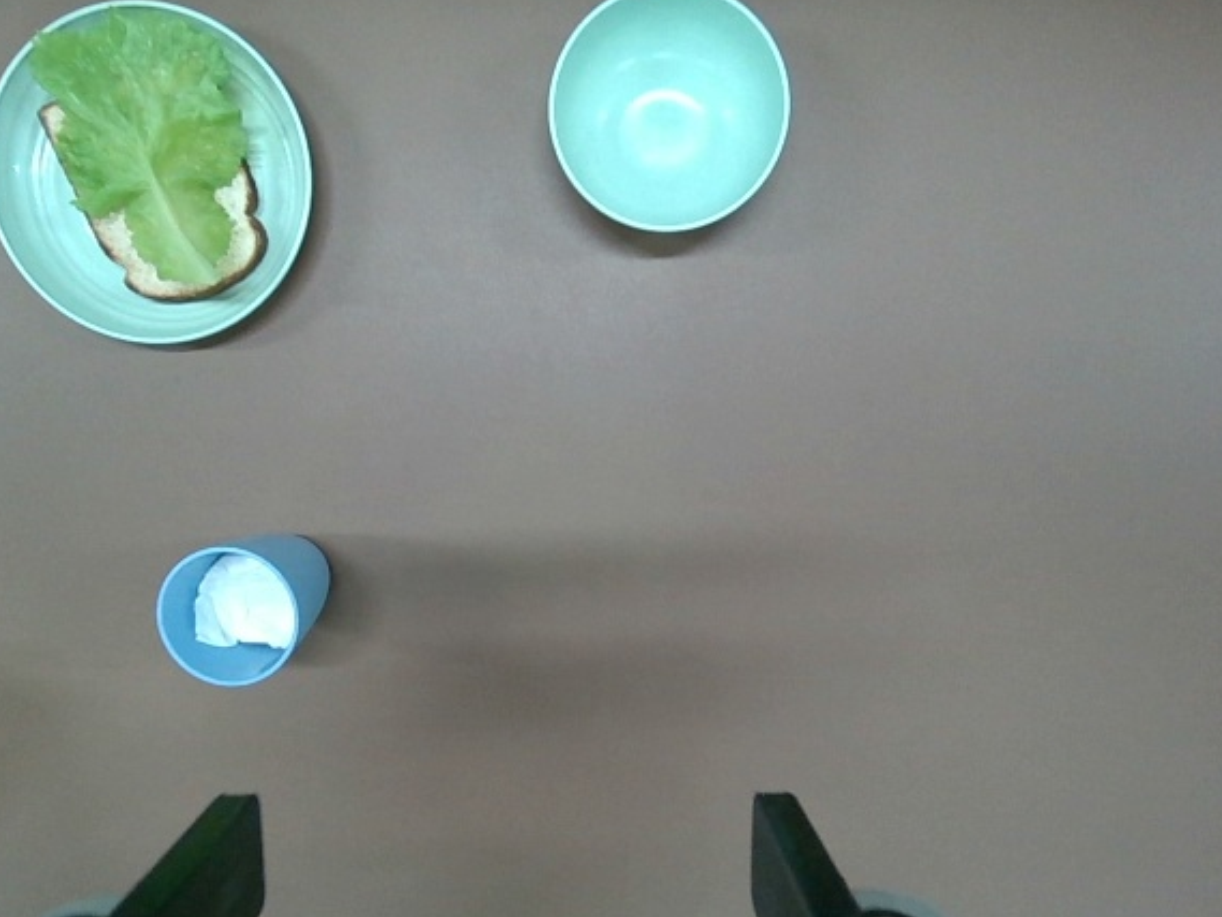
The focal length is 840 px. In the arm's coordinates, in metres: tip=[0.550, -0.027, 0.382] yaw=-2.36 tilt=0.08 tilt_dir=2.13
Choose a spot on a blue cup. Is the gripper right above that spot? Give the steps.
Blue cup: at (295, 561)
Where the gripper would land: (558, 491)
Error right in the picture ~ -0.157 m
Error up in the picture ~ -0.030 m
Picture right, in the arm's axes = (cos(yaw), sin(yaw)) = (cos(-2.36), sin(-2.36)) = (-0.710, -0.704)
Picture up, in the arm's axes = (-sin(yaw), cos(yaw)) = (0.704, -0.710)
Move = error right * picture right + error up * picture up = -0.157 * (-0.710, -0.704) + (-0.030) * (0.704, -0.710) = (0.090, 0.132) m
New position = tip + move = (0.550, -0.027) + (0.090, 0.132) = (0.640, 0.105) m
Distance to move = sqrt(0.090**2 + 0.132**2) = 0.160 m
Lined up (within 0.02 m)? 0.160 >= 0.02, so no
